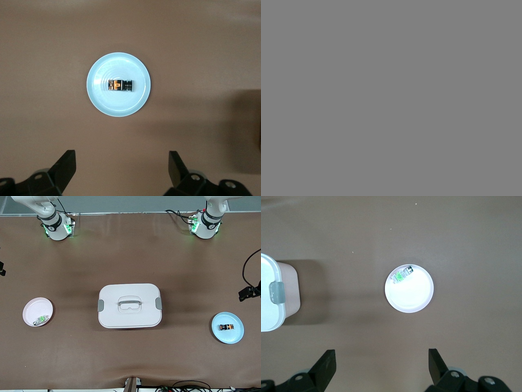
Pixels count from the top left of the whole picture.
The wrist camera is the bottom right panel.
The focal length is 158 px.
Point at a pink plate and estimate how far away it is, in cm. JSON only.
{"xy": [416, 300], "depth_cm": 61.6}
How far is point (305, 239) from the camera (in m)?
0.59
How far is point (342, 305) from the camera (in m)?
0.62
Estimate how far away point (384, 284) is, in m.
0.61
